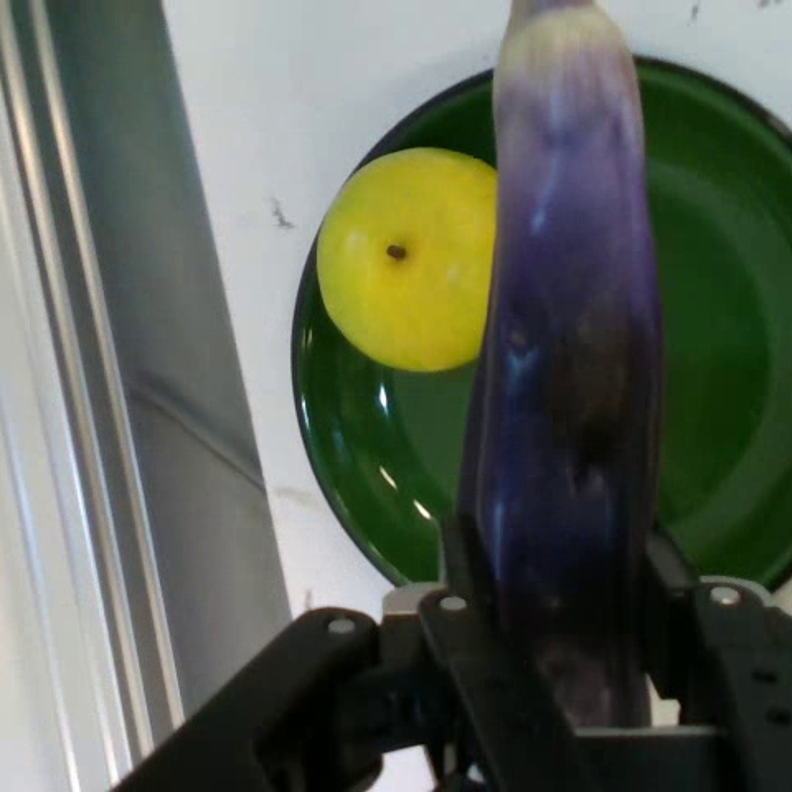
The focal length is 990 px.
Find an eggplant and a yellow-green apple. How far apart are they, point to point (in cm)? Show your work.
Eggplant: pixel (566, 363), depth ≈ 15.6 cm
Yellow-green apple: pixel (411, 256), depth ≈ 35.5 cm
Offset across the image ≈ 4.7 cm
Depth offset = 35.5 − 15.6 = 19.9 cm
Total distance = √(offset across the image² + depth offset²) = √(4.7² + 19.9²) = 20.4 cm
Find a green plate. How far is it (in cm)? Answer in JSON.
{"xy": [764, 332], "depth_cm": 36.2}
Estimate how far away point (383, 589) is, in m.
0.45
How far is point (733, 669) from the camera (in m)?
0.11
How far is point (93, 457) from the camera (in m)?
0.56
